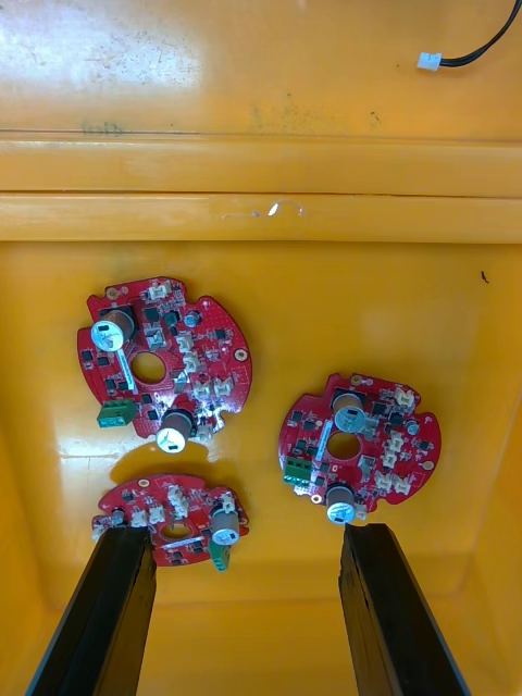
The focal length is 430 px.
Input: whats closer to the camera point (339, 114) or point (28, 419)
Output: point (339, 114)
Input: whats closer to the camera point (461, 326) or point (449, 85)
Output: point (449, 85)
Input: whats closer to the camera point (210, 28) or point (358, 345)
Output: point (210, 28)
Input: What is the distance between the camera and point (162, 303) (inches)?
Output: about 8.1 in
